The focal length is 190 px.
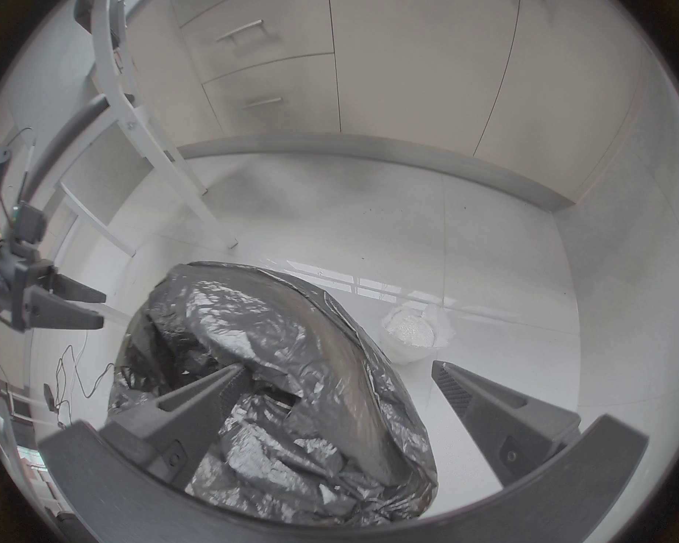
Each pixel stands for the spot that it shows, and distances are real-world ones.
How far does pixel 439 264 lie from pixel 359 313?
0.701ft

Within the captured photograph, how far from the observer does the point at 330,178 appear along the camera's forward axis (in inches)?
21.76

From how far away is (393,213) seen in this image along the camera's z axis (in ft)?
1.56

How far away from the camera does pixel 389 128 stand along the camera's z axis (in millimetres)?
432

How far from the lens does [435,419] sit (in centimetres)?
27.0

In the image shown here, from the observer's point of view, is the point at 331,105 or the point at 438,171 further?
the point at 438,171

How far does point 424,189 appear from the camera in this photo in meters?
0.51

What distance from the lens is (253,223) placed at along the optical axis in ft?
1.62

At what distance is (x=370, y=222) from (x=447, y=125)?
0.33m

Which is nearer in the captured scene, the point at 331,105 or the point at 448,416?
the point at 448,416

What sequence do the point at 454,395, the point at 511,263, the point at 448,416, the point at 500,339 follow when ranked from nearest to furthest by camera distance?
the point at 454,395 → the point at 448,416 → the point at 500,339 → the point at 511,263

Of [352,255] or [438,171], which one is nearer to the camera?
[352,255]

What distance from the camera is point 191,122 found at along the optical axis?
508 millimetres

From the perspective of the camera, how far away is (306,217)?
488 mm

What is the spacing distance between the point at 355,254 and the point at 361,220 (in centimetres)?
10.1

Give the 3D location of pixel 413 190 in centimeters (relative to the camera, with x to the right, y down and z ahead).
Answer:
(21.6, -23.5, 51.1)

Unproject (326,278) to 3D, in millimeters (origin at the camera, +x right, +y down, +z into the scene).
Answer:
(-28, 15, 405)

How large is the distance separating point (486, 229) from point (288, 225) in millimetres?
535

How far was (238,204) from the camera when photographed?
0.54m

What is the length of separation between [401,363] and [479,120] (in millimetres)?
578

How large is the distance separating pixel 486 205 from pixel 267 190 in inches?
26.75

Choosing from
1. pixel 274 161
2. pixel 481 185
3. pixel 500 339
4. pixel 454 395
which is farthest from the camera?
pixel 274 161

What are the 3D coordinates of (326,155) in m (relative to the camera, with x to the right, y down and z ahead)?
(-0.047, -0.413, 0.616)
